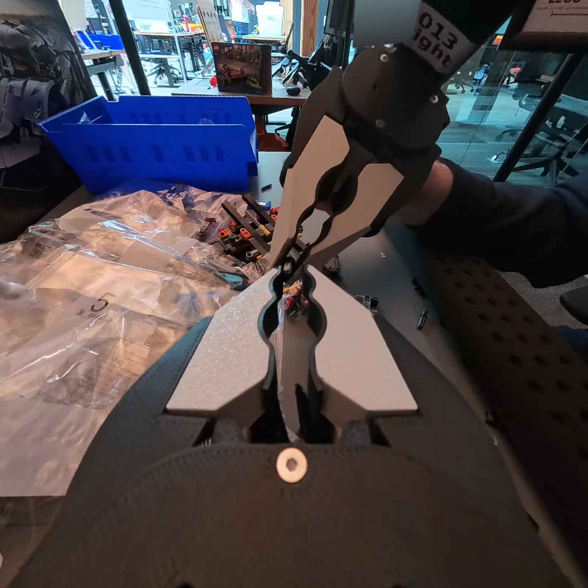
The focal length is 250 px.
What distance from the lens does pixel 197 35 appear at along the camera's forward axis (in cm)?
421.5

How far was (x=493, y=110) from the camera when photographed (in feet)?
11.033

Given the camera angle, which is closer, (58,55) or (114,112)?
(58,55)

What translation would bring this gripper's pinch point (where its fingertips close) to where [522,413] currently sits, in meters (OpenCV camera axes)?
(0.161, 0.100, 0.023)

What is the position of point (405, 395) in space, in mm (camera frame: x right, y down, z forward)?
(30, 27, 66)

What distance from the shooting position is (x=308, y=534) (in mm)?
41

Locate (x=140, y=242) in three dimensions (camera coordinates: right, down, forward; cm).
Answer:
(-15.8, -5.3, 25.3)

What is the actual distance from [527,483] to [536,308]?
1498mm

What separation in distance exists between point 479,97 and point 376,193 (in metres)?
4.836

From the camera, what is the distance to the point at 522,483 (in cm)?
16.3

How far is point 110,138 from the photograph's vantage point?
13.98 inches

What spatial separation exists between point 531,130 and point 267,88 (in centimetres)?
125.9

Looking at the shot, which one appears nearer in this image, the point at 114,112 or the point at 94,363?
the point at 94,363

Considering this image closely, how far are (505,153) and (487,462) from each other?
12.467 ft

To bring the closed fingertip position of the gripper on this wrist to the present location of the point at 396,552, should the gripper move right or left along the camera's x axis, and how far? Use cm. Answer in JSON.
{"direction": "right", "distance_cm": 1.6}

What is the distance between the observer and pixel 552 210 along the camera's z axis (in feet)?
0.906

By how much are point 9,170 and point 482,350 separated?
1.909 feet

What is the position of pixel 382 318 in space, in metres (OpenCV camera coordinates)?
(0.034, 0.009, 0.094)

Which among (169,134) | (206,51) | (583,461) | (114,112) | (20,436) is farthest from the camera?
(206,51)

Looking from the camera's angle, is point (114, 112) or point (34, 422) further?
point (114, 112)

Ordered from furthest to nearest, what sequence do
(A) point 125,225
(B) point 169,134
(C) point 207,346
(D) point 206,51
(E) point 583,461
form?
(D) point 206,51 > (B) point 169,134 > (A) point 125,225 > (E) point 583,461 > (C) point 207,346

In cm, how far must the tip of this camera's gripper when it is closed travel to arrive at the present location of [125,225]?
22.2

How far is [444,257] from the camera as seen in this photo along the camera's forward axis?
29.4 centimetres

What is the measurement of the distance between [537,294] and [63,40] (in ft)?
6.371

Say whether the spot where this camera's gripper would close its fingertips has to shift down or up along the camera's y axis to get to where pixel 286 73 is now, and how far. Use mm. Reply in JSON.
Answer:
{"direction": "up", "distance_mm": 1513}

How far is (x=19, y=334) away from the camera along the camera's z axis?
183 millimetres

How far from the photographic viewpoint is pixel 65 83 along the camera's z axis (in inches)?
16.03
